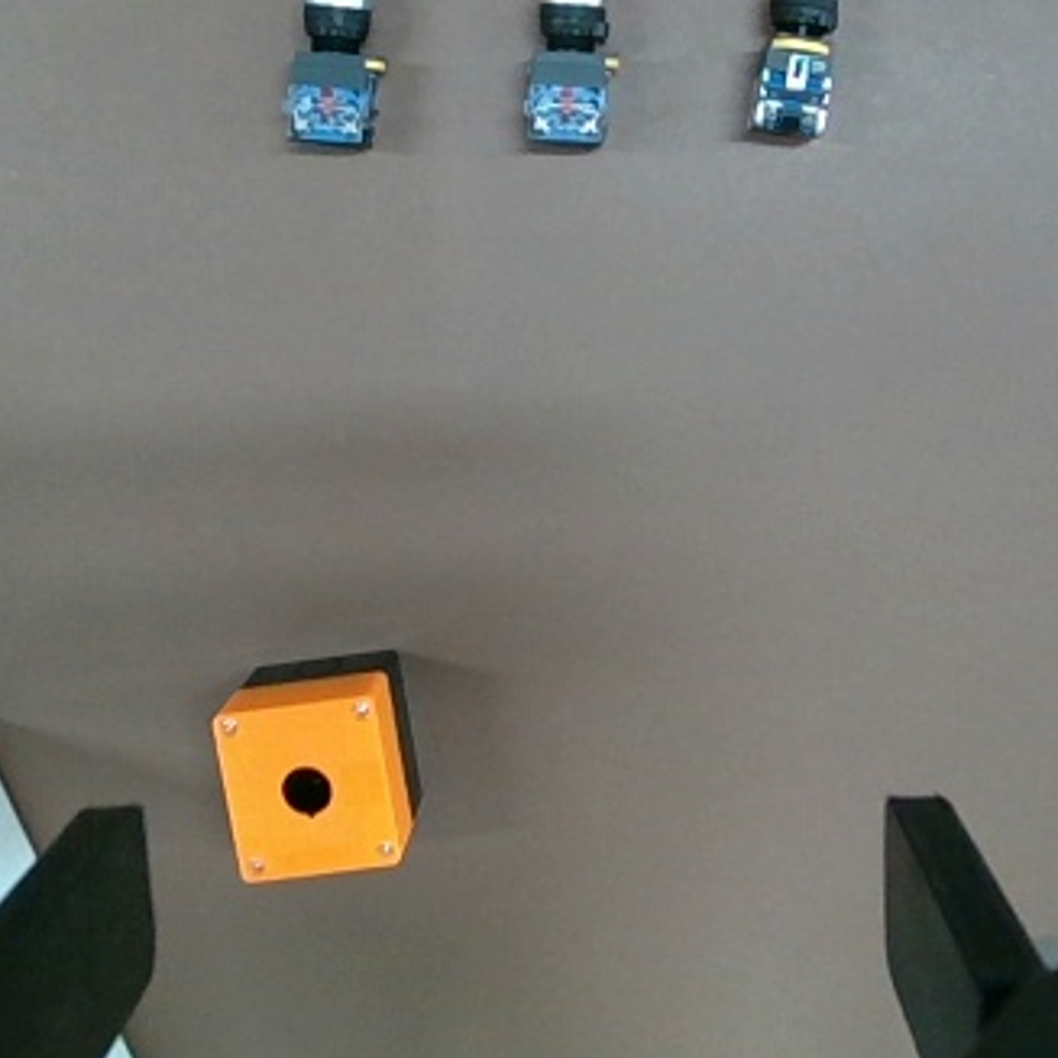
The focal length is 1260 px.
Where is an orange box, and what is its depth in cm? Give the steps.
Position in the image: (315, 736)
Opposite edges: (301, 665), (335, 872)
Size in the image = √((335 − 301)² + (872 − 665)²) = 210 px
Actual size ≈ 9.3 cm
Distance = focal length × actual size ÷ size in the image = 1260 × 9.3 ÷ 210 = 55.8 cm
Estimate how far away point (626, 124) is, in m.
0.572
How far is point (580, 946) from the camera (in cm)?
61.6
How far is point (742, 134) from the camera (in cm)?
57.2
